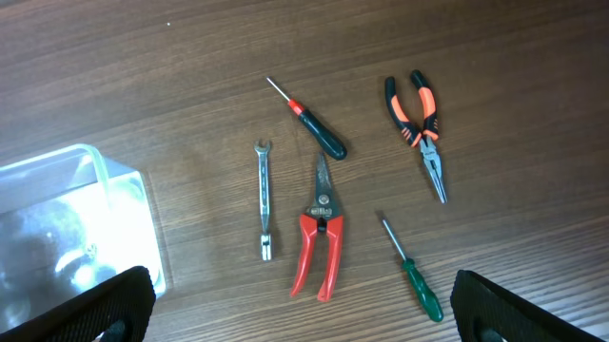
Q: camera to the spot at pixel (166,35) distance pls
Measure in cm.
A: 42.8 centimetres
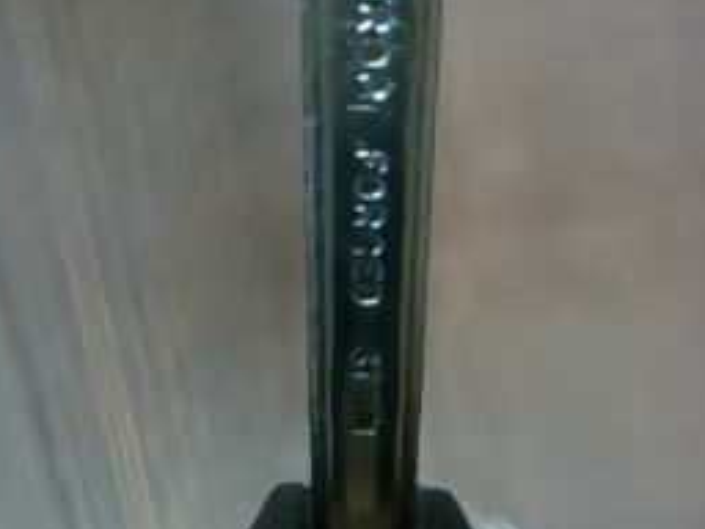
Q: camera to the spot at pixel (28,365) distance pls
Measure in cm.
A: 17.6 centimetres
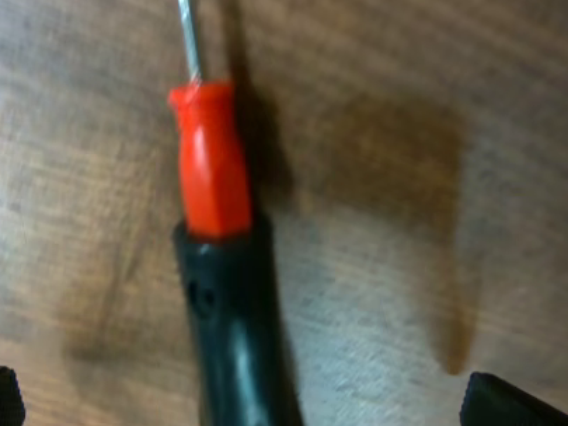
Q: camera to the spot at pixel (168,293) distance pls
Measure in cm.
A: 9.5 centimetres
